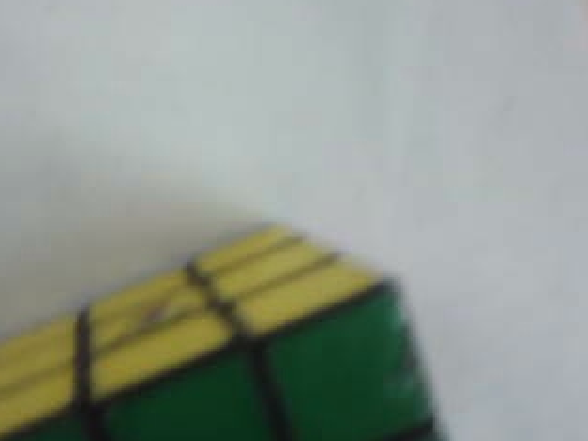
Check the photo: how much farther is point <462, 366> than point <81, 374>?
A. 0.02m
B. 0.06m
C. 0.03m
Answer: B
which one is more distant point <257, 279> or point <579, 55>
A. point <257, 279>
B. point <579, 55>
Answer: B
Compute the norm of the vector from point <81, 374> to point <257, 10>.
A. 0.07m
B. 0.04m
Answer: A
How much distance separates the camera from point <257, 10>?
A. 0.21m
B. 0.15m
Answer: B
